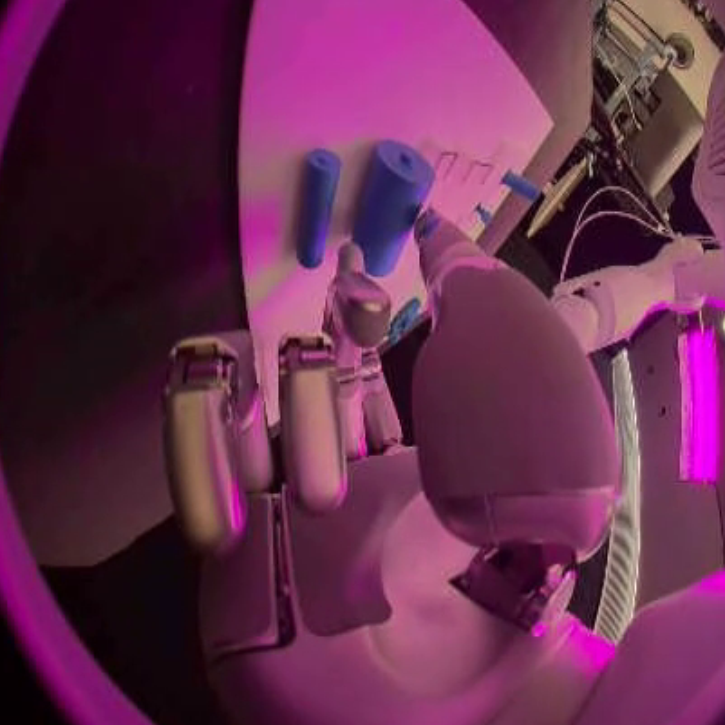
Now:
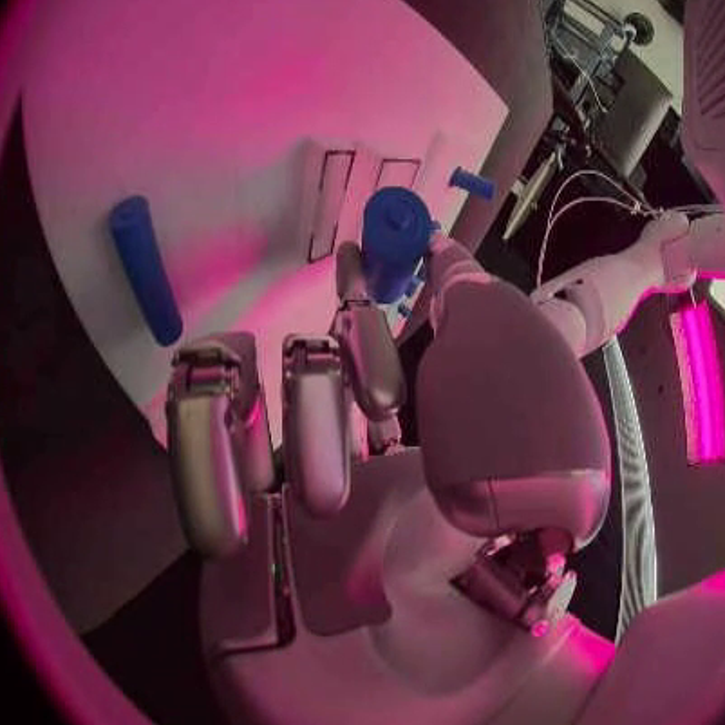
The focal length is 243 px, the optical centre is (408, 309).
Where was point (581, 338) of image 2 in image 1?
[592, 335]
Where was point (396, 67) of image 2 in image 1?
[488, 94]
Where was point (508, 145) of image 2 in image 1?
[548, 152]
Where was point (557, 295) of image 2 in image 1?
[576, 293]
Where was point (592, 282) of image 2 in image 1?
[608, 286]
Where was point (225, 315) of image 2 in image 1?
[337, 258]
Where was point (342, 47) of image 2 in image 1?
[462, 78]
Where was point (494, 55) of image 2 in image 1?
[551, 82]
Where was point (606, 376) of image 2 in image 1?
[612, 388]
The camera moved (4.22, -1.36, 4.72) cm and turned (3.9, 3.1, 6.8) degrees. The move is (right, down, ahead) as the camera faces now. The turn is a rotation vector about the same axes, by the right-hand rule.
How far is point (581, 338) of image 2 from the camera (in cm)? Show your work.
Match in image 1: (592, 335)
Lens distortion: too large to triangulate
Depth ≈ 28.9 cm
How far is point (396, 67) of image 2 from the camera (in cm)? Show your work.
Match in image 1: (488, 94)
Lens distortion: too large to triangulate
Depth ≈ 11.0 cm
